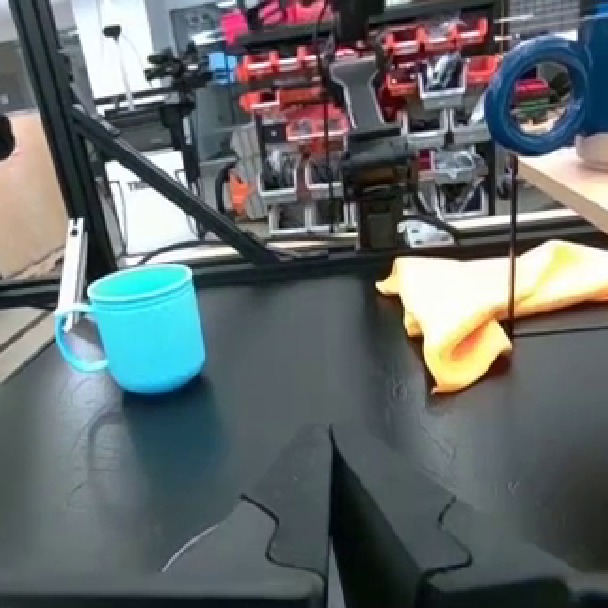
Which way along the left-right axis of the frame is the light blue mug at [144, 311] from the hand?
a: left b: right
a
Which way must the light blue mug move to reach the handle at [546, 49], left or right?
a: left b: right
b
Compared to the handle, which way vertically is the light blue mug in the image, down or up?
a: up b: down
b
